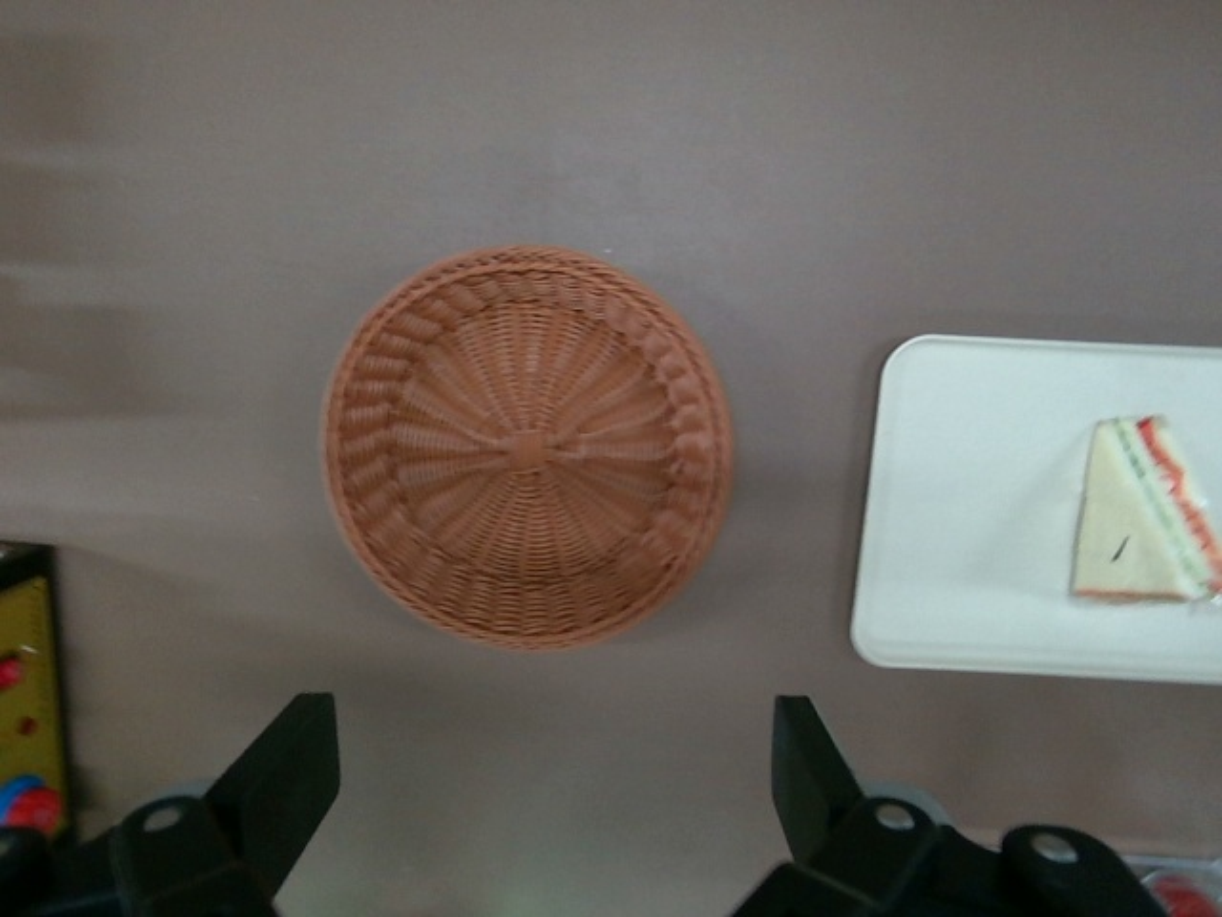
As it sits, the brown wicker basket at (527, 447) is 5.8 centimeters tall.
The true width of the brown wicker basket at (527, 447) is 28.8 centimeters.
